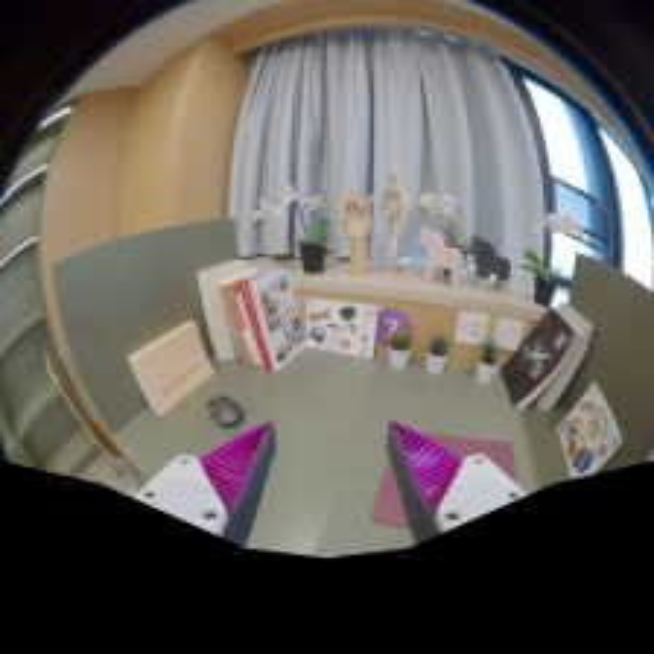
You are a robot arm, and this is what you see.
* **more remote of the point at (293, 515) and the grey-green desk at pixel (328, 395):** grey-green desk at pixel (328, 395)
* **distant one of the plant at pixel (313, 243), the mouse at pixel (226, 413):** plant
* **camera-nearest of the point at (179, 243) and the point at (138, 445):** point at (138, 445)
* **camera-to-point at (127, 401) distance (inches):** 17.0
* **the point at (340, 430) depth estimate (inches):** 18.8
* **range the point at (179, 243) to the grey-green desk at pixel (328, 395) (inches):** 20.7
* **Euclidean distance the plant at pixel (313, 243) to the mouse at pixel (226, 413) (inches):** 21.4
